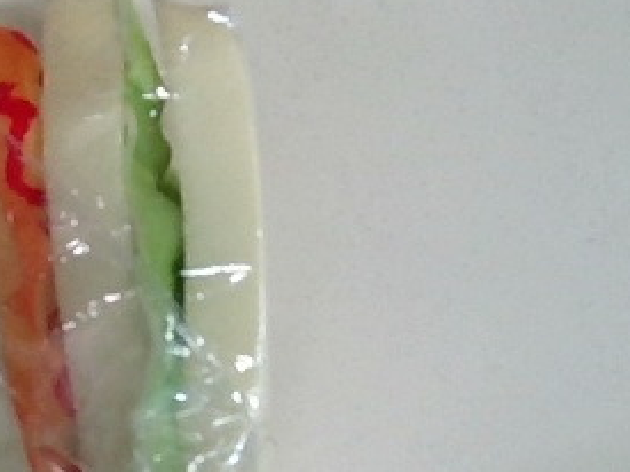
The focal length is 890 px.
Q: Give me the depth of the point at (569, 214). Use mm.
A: Approximately 225 mm.
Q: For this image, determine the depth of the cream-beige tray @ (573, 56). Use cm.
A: The cream-beige tray @ (573, 56) sits about 20.7 cm away.
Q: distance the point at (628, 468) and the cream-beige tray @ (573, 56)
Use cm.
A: Close to 13.4 cm.
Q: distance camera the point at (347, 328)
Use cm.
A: Maybe 21.4 cm.
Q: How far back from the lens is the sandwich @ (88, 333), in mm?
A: Depth: 110 mm.
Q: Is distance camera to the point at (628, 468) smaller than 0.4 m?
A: Yes
